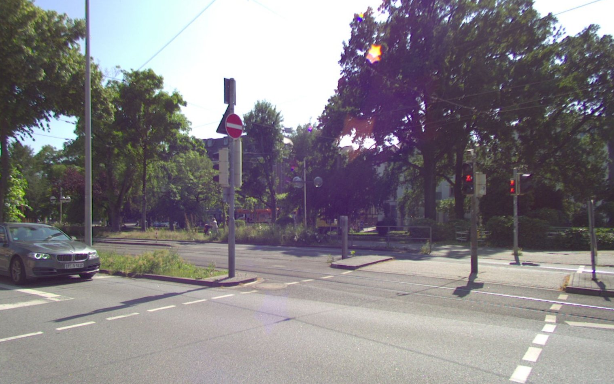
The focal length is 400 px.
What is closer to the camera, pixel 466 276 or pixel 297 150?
pixel 466 276

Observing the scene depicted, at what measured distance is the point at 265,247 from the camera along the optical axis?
21.0 m

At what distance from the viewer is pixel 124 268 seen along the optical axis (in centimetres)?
1106

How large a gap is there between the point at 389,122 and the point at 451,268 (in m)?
19.1

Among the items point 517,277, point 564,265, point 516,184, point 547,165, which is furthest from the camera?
point 547,165

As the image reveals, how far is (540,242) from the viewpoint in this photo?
18352 millimetres

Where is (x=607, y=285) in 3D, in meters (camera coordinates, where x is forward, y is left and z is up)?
(8.17, -5.66, -1.73)

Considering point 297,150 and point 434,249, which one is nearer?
point 434,249

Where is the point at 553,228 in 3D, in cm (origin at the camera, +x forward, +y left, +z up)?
(1870, -1067, -155)

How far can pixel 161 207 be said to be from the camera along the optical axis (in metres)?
66.1

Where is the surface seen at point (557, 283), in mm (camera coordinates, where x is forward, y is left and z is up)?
(8886, -5186, -1867)

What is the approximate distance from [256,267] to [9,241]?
6.64 metres

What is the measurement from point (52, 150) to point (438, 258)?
7425 centimetres

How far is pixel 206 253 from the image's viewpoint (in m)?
17.6

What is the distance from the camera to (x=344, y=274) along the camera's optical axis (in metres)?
10.9

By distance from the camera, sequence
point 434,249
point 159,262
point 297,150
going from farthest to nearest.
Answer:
point 297,150 > point 434,249 > point 159,262

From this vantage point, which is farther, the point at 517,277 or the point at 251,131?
the point at 251,131

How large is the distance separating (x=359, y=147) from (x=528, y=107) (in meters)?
19.4

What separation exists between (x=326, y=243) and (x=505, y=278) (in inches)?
505

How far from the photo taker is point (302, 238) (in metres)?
22.1

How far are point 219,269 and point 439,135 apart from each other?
30840 mm

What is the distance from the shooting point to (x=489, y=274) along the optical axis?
10.4 metres

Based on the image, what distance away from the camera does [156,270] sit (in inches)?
409
